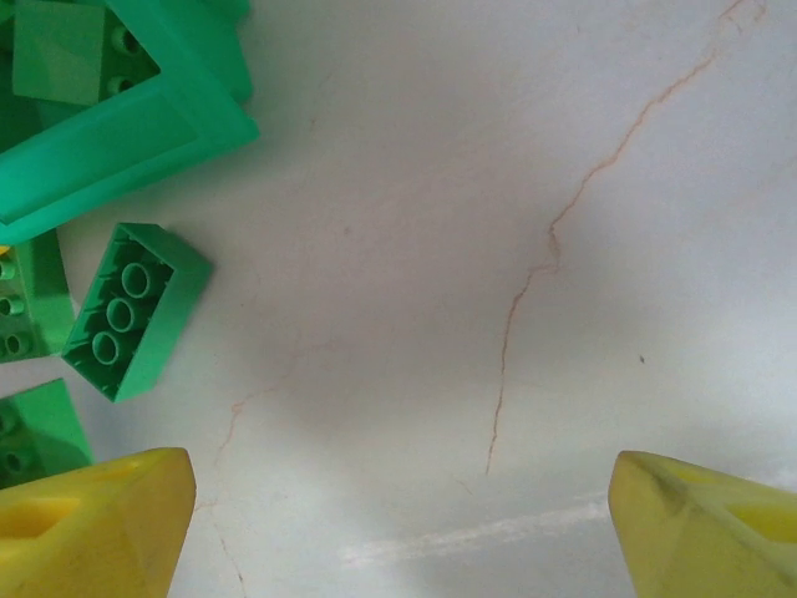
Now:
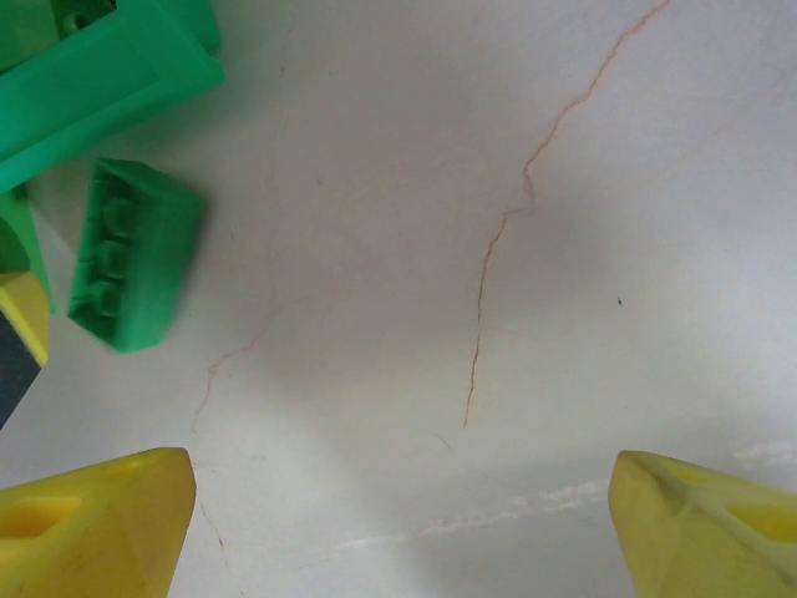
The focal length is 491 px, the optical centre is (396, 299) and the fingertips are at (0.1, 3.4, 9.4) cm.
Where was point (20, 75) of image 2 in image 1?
[56, 134]
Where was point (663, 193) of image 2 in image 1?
[686, 256]
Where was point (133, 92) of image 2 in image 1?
[170, 148]
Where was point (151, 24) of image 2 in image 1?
[192, 88]
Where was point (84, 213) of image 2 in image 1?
[95, 269]
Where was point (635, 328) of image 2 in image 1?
[657, 385]
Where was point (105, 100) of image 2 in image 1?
[141, 155]
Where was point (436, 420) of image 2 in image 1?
[458, 466]
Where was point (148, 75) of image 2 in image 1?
[186, 133]
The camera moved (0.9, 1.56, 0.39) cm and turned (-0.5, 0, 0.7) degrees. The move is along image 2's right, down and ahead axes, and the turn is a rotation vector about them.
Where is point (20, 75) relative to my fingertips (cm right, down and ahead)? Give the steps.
In image 1: (56, 134)
Lens distortion: small
Corrected for the turn = (56, 134) rotated by (0.5, 0, -0.7) degrees = (53, 133)
Disparity in y = 133 − 75 = 58 px
Pixels from centre = 133 − 299 = -166 px
Depth = (focal length × move down − pixels from centre × move ahead) / disparity = (491 × 1.56 − (-166) × 0.39) / 58 = (765.96 − (-64.74)) / 58 = 830.7 / 58 = 14.3 cm
Right of the camera ≈ -11.1 cm
Down from the camera ≈ -6.6 cm
From the fingertips = (right, down, depth) − fingertips = (-11.1, -6.6, 14.3) − (0.1, 3.4, 9.4) = (-11.2, -10.0, 4.9) cm
If I closed now, would that point be between the fingertips? no
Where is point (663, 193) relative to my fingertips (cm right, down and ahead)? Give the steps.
In image 1: (686, 256)
Lens distortion: small
Corrected for the turn = (686, 256) rotated by (0.5, 0, -0.7) degrees = (686, 248)
Disparity in y = 248 − 193 = 55 px
Pixels from centre = 248 − 299 = -51 px
Depth = (focal length × move down − pixels from centre × move ahead) / disparity = (491 × 1.56 − (-51) × 0.39) / 55 = (765.96 − (-19.89)) / 55 = 785.85 / 55 = 14.3 cm
Right of the camera = (x − centre x) × depth / focal length = (663 − 396) × 14.3 / 491 = 7.8 cm
Down from the camera = (y − centre y) × depth / focal length = (193 − 299) × 14.3 / 491 = -3.1 cm
From the fingertips = (right, down, depth) − fingertips = (7.8, -3.1, 14.3) − (0.1, 3.4, 9.4) = (7.7, -6.5, 4.9) cm
If I closed now, would that point be between the fingertips? no
